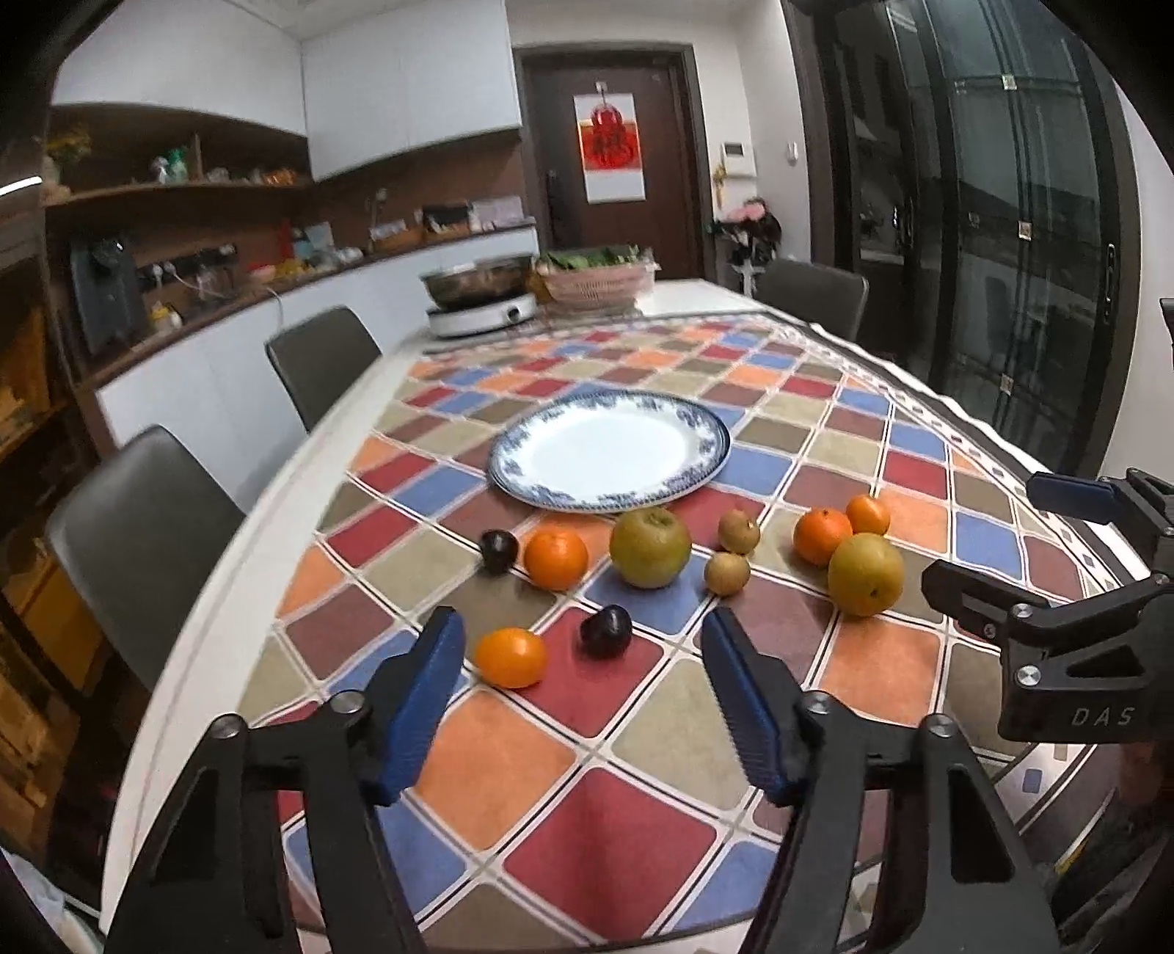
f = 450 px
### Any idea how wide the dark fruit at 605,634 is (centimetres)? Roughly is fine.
approximately 3 cm

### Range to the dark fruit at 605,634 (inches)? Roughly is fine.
approximately 9 in

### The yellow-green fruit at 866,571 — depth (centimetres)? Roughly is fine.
approximately 21 cm

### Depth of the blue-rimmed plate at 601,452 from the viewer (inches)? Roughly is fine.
approximately 16 in

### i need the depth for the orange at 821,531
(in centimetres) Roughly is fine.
approximately 25 cm

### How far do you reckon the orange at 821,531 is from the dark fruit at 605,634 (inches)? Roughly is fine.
approximately 6 in

